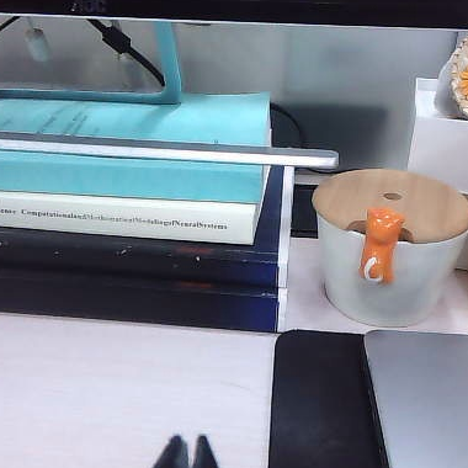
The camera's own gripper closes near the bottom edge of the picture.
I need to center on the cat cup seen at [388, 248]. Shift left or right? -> Right.
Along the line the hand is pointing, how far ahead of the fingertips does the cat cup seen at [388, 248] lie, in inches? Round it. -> 8 in.
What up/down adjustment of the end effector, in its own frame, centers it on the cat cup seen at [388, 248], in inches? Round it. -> 4 in down.
